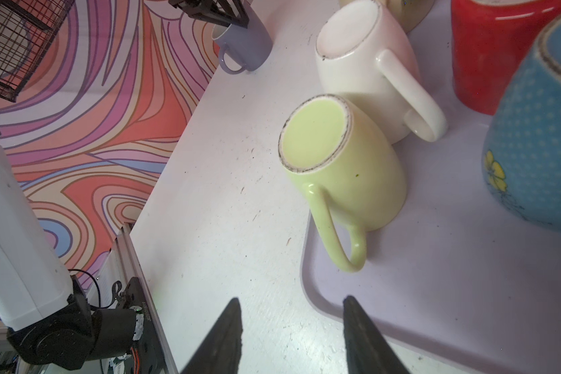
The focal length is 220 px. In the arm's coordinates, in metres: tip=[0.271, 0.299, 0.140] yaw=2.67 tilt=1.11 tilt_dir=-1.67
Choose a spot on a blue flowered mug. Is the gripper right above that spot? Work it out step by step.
Blue flowered mug: at (552, 168)
Spot straight below the gripper: (376, 312)
Offset right in the picture ≈ 0.111 m
Offset up in the picture ≈ 0.052 m
Picture right, in the arm's axes = (cos(yaw), sin(yaw)) = (cos(2.67), sin(2.67)) = (-0.891, 0.454)
Picture up, in the arm's axes = (-sin(yaw), cos(yaw)) = (-0.454, -0.891)
Move = offset right * picture right + offset up * picture up = 0.111 * (-0.891, 0.454) + 0.052 * (-0.454, -0.891) = (-0.123, 0.004) m
New position = tip + move = (0.271, 0.299) + (-0.123, 0.004) = (0.148, 0.303) m
Distance to move = sqrt((-0.123)^2 + 0.004^2) = 0.123 m
Lined up (within 0.02 m)? 0.123 >= 0.02, so no
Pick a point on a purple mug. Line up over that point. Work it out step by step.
Purple mug: at (246, 45)
Spot straight below the gripper: (376, 312)
Offset right in the picture ≈ -0.137 m
Offset up in the picture ≈ 0.401 m
Picture right, in the arm's axes = (cos(yaw), sin(yaw)) = (cos(2.67), sin(2.67)) = (-0.891, 0.454)
Picture up, in the arm's axes = (-sin(yaw), cos(yaw)) = (-0.454, -0.891)
Move = offset right * picture right + offset up * picture up = -0.137 * (-0.891, 0.454) + 0.401 * (-0.454, -0.891) = (-0.060, -0.419) m
New position = tip + move = (0.271, 0.299) + (-0.060, -0.419) = (0.211, -0.120) m
Distance to move = sqrt((-0.060)^2 + (-0.419)^2) = 0.423 m
Lined up before moving (within 0.02 m)? 0.423 >= 0.02, so no
